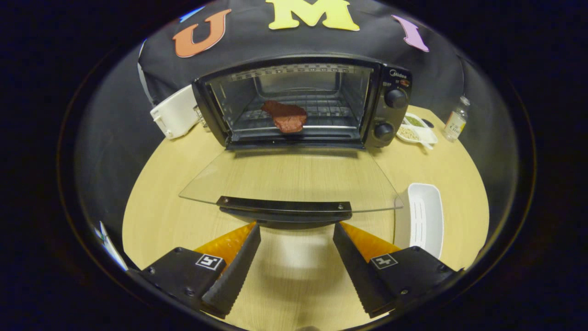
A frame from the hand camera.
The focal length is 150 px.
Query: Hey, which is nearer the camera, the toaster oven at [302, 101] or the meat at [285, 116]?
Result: the meat
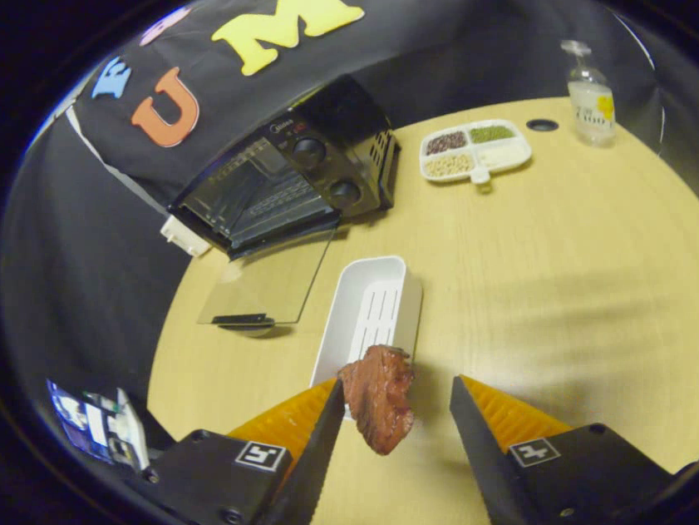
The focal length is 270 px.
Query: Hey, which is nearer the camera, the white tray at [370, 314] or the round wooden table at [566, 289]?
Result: the round wooden table
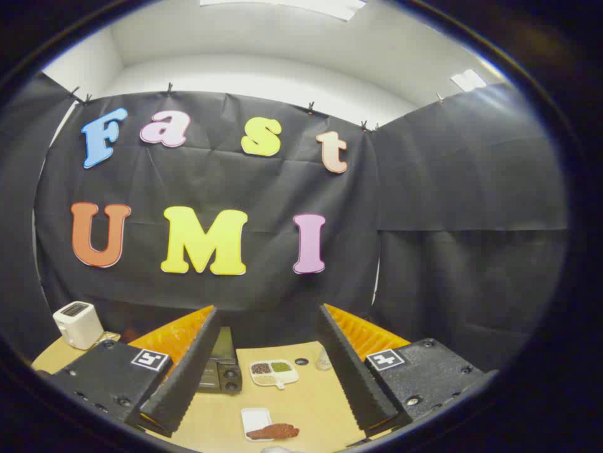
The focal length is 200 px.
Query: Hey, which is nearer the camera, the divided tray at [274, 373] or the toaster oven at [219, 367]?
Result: the toaster oven
